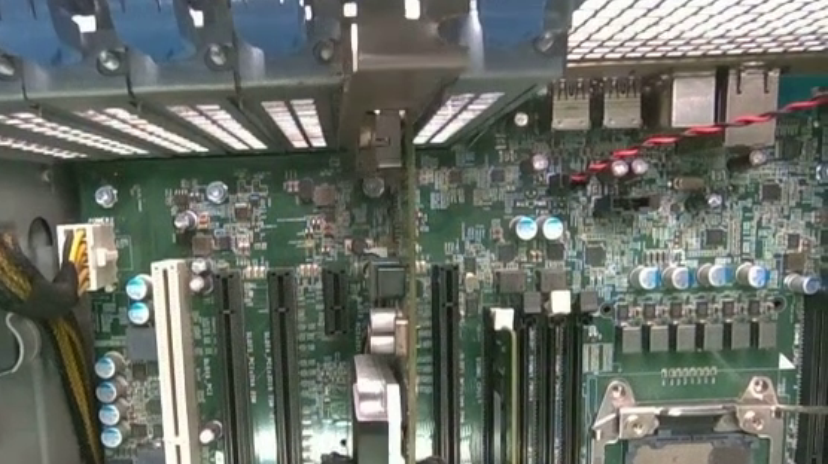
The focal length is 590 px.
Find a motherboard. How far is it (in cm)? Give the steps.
Pixel: (611, 314)
Edges: (94, 313), (802, 357)
Size in pixels = √((802 - 94)² + (357 - 313)²) = 709 px
Actual size ≈ 27.5 cm
Depth = focal length × actual size / size in pixels = 590 × 27.5 / 709 = 22.9 cm
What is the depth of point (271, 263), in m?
0.223
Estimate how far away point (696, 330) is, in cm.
22.2
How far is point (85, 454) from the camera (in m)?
0.226
